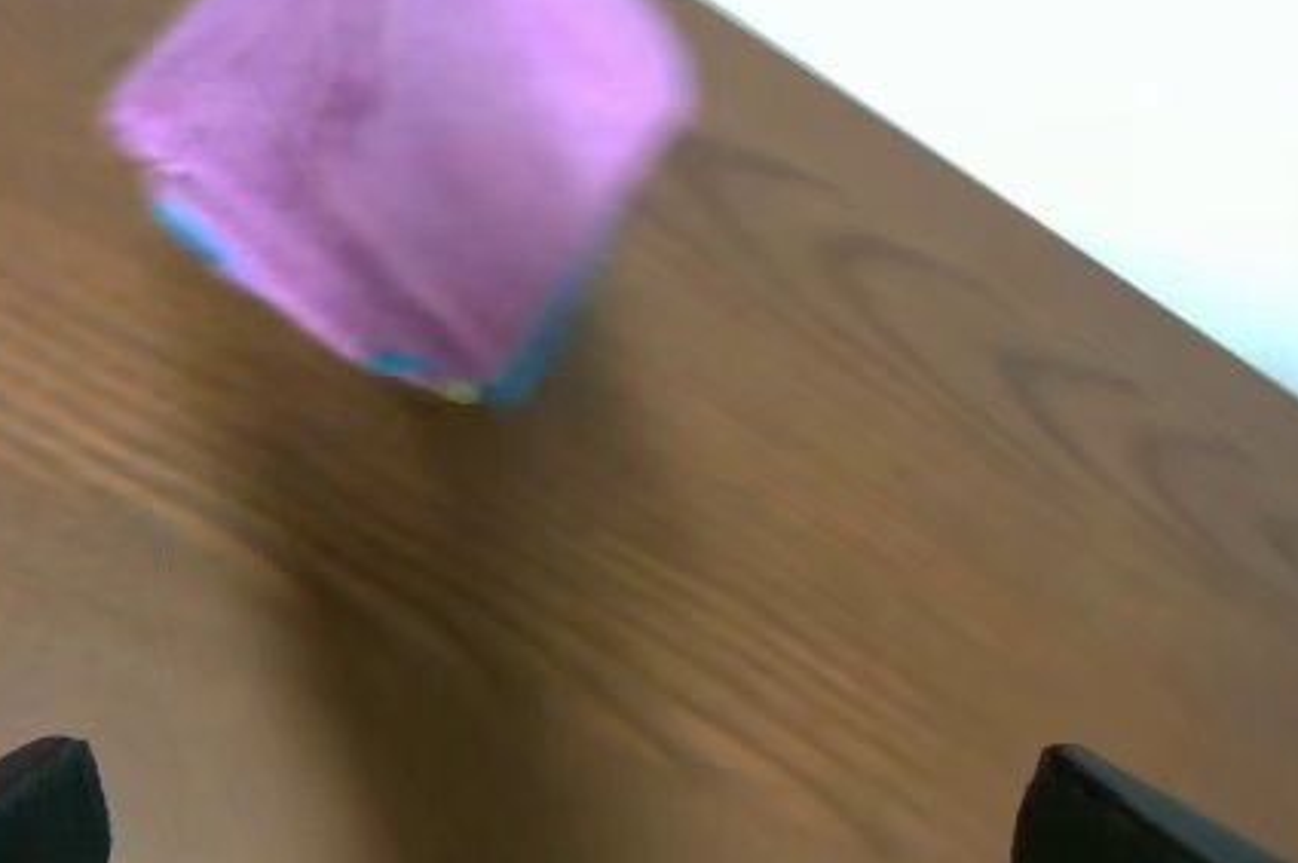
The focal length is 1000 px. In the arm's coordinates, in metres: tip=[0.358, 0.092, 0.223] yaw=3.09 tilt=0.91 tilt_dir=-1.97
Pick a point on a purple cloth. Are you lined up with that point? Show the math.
Purple cloth: at (405, 102)
Spot straight below the gripper: (226, 819)
Error right in the picture: about 0.008 m
Error up in the picture: about 0.175 m
Picture right, in the arm's axes = (cos(yaw), sin(yaw)) = (cos(3.09), sin(3.09)) = (-0.999, 0.052)
Picture up, in the arm's axes = (-sin(yaw), cos(yaw)) = (-0.052, -0.999)
Move = error right * picture right + error up * picture up = 0.008 * (-0.999, 0.052) + 0.175 * (-0.052, -0.999) = (-0.017, -0.174) m
Target = tip + move = (0.358, 0.092) + (-0.017, -0.174) = (0.341, -0.082) m
Length of the move = sqrt((-0.017)^2 + (-0.174)^2) = 0.175 m
Lined up (within 0.02 m)? 0.175 >= 0.02, so no
